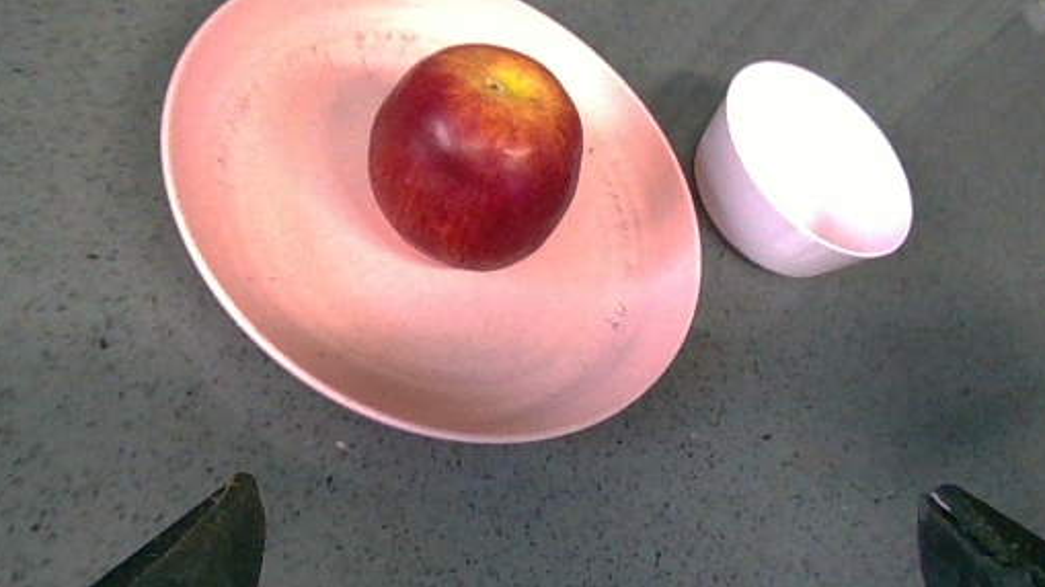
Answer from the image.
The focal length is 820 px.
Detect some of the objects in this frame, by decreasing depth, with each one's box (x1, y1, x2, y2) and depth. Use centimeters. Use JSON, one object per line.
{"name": "white cup", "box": [694, 62, 914, 277], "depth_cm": 45.1}
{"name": "red apple", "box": [370, 45, 583, 271], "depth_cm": 27.3}

